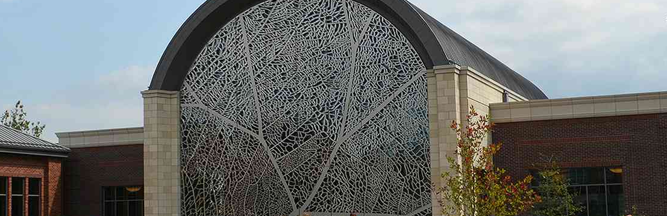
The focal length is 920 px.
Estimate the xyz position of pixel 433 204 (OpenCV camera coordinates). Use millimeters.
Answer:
(3052, 2975, 28273)

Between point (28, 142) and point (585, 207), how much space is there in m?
20.6

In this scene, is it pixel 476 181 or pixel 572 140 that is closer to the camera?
pixel 476 181

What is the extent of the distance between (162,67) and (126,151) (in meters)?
5.07

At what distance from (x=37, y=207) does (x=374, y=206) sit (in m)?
14.1

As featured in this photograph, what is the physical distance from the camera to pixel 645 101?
2878cm

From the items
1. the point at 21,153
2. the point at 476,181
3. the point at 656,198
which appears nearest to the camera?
the point at 476,181

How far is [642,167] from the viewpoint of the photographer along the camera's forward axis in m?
28.7

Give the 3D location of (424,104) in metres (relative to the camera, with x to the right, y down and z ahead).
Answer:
(2.86, -0.09, 29.21)

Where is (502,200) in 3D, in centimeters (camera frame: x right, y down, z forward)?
(283, 156, 1557)

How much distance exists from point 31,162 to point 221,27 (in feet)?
31.1

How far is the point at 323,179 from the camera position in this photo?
30.3 meters

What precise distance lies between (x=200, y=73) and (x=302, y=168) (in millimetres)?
5433

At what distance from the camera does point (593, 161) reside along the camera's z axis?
29278 millimetres

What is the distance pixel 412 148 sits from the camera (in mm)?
29198

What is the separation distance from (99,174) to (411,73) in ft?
47.0

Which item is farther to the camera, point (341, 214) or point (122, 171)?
point (122, 171)

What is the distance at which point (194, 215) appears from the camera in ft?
106

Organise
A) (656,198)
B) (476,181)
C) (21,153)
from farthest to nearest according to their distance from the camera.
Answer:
(21,153) → (656,198) → (476,181)

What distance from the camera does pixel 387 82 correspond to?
29.7 metres

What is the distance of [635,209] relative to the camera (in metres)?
28.7

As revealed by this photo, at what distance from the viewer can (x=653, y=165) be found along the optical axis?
28657mm
